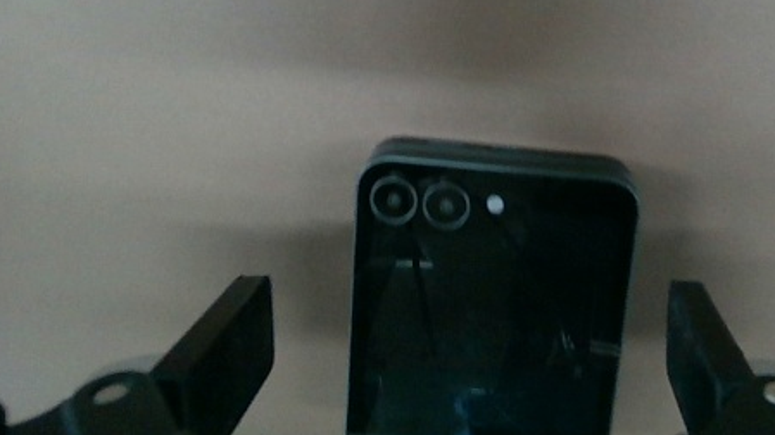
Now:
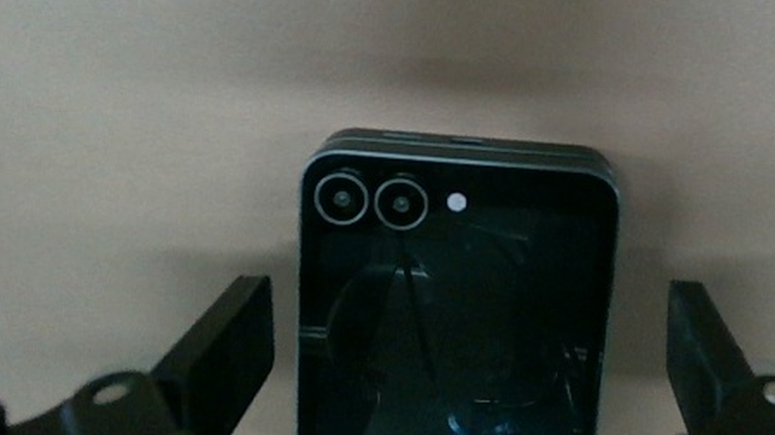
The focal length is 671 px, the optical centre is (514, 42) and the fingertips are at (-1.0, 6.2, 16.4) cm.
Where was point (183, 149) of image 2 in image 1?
[227, 132]
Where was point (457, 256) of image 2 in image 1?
[494, 252]
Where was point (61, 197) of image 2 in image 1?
[111, 174]
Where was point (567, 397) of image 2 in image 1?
[587, 389]
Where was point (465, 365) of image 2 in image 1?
[494, 355]
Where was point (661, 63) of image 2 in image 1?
[677, 54]
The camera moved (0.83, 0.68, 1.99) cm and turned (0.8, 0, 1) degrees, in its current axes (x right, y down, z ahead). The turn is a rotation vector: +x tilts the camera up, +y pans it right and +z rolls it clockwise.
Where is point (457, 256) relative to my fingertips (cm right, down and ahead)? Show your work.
In image 1: (494, 252)
Lens distortion: small
With the camera's turn undone = (494, 252) rotated by (-0.8, 0, -1) degrees = (498, 263)
Shift in x = 498 − 457 = 41 px
Pixels from centre = 498 − 514 = -16 px
Depth = (focal length × move right − pixels from centre × move ahead) ÷ shift = (671 × 0.83 − (-16) × 1.99) ÷ 41 = (556.93 − (-31.84)) ÷ 41 = 588.77 ÷ 41 = 14.4 cm
Right of the camera = (x − centre x) × depth ÷ focal length = (457 − 514) × 14.4 ÷ 671 = -1.2 cm
Down from the camera = (y − centre y) × depth ÷ focal length = (256 − 42) × 14.4 ÷ 671 = 4.6 cm
From the fingertips = (right, down, depth) − fingertips = (-1.2, 4.6, 14.4) − (-1.0, 6.2, 16.4) = (-0.2, -1.6, -2.0) cm
Would closing now pinch that exact spot? maybe
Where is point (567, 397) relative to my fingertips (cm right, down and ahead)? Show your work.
In image 1: (587, 389)
Lens distortion: small
With the camera's turn undone = (587, 389) rotated by (-0.8, 0, -1) degrees = (594, 400)
Shift in x = 594 − 567 = 27 px
Pixels from centre = 594 − 514 = 80 px
Depth = (focal length × move right − pixels from centre × move ahead) ÷ shift = (671 × 0.83 − 80 × 1.99) ÷ 27 = (556.93 − 159.2) ÷ 27 = 397.73 ÷ 27 = 14.7 cm
Right of the camera = (x − centre x) × depth ÷ focal length = (567 − 514) × 14.7 ÷ 671 = 1.2 cm
Down from the camera = (y − centre y) × depth ÷ focal length = (397 − 42) × 14.7 ÷ 671 = 7.8 cm
From the fingertips = (right, down, depth) − fingertips = (1.2, 7.8, 14.7) − (-1.0, 6.2, 16.4) = (2.2, 1.6, -1.7) cm
Would closing now pinch that exact spot? maybe
